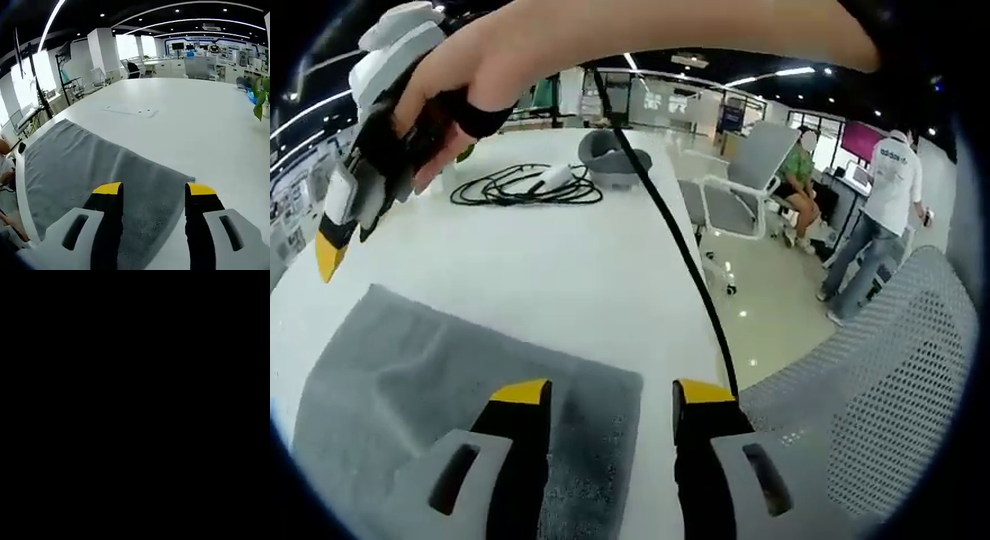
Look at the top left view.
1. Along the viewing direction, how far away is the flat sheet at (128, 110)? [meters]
I'd estimate 0.491 m.
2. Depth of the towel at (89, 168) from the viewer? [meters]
0.273 m from the camera.
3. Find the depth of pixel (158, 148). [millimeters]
Estimated at 281 mm.
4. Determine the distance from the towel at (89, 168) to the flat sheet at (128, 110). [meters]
Looks like 0.301 m.
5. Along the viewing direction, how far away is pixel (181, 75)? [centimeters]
Roughly 214.8 cm.
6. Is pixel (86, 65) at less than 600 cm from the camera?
yes
